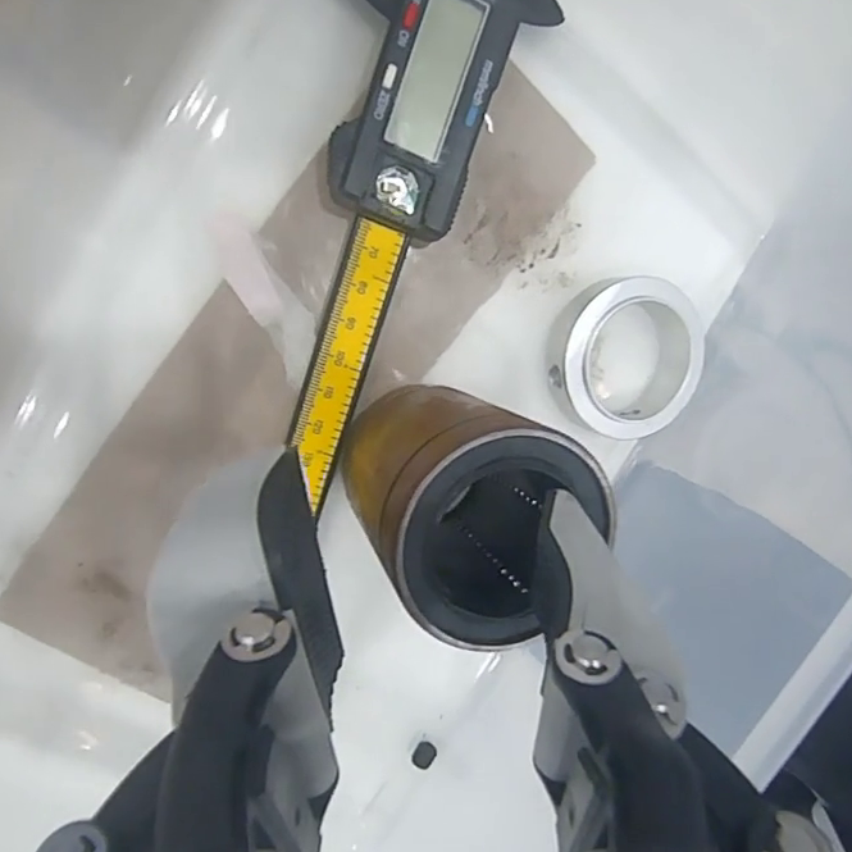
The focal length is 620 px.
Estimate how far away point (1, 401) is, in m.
0.160
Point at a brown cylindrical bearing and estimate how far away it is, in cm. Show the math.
Position in the image: (451, 477)
Edge pixels: (396, 589), (529, 420)
Span in the image = sqrt((529 - 396)^2 + (589 - 420)^2) = 215 px
Physical span: about 4.3 cm
Depth = focal length * physical span / span in the image = 620 * 4.3 / 215 = 12.4 cm
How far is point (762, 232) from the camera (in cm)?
20.4
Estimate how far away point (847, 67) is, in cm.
19.3
